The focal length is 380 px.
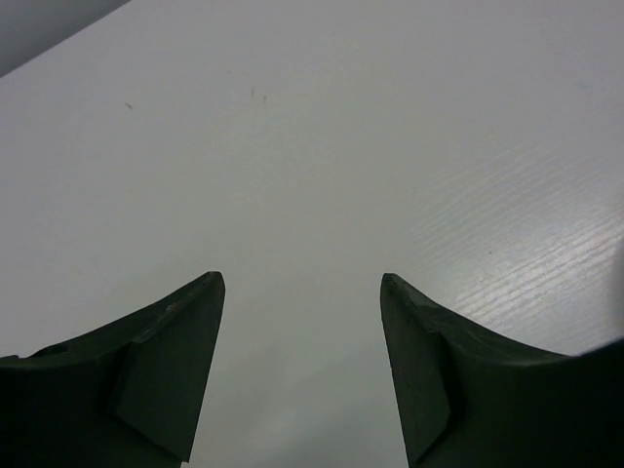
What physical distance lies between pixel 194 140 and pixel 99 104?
0.134 meters

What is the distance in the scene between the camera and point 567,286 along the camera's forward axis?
225mm

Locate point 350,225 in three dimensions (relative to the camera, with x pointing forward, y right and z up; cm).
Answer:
(27.4, 2.7, 0.8)

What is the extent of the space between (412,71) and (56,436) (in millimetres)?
319

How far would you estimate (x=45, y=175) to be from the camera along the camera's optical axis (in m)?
0.376

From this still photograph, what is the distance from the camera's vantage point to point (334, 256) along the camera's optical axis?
268mm

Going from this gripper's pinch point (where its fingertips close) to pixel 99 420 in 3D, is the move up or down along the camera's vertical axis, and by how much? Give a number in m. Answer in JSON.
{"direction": "down", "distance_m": 0.018}

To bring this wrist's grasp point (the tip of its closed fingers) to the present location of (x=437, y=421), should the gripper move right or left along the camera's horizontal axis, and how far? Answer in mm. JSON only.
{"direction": "right", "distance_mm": 32}

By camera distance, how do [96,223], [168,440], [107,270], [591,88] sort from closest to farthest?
[168,440] → [591,88] → [107,270] → [96,223]

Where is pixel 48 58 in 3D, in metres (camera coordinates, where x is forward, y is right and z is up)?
(0.444, -0.307, 0.208)

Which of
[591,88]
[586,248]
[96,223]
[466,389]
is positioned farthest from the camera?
[96,223]

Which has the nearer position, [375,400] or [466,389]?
[466,389]

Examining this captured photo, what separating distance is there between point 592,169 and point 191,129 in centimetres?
31.2

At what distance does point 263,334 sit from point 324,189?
114 mm

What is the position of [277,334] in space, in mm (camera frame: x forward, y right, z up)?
(259, -23, -66)

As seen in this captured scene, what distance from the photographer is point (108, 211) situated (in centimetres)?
33.7

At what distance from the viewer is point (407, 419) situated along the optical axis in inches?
4.29

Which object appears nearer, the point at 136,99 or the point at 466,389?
the point at 466,389

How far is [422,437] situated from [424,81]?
27.7 cm

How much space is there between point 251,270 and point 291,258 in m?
0.031

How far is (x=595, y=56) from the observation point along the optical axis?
10.69 inches

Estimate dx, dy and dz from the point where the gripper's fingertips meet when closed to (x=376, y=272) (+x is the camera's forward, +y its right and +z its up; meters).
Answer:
(0.108, 0.049, -0.007)

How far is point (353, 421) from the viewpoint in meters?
0.229

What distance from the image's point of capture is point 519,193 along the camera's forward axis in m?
0.252

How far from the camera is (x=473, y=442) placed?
0.065m

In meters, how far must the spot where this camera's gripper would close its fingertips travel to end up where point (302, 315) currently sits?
0.116

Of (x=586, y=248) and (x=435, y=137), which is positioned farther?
(x=435, y=137)
